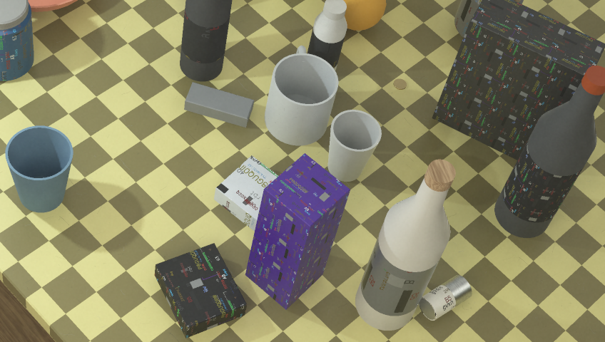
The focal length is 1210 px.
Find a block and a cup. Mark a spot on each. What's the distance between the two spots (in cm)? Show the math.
Block: pixel (219, 105), depth ≈ 163.3 cm
Cup: pixel (40, 162), depth ≈ 153.2 cm
Gap across the image ≈ 23.2 cm
Depth gap = 163.3 - 153.2 = 10.1 cm
Straight-line distance = √(gap across the image² + depth gap²) = √(23.2² + 10.1²) = 25.3 cm
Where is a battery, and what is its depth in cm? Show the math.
Position in the image: (445, 297)
Edge pixels: (422, 311), (468, 283)
Size in the image = √((468 - 422)² + (311 - 283)²) = 54 px
Real size ≈ 6.7 cm
Depth = focal length · real size / size in the image = 1210 · 6.7 / 54 = 150.1 cm
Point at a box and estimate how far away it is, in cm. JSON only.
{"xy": [512, 74], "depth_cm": 156.3}
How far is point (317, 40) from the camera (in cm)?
165.7
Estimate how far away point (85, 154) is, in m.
1.584
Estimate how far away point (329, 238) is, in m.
1.438
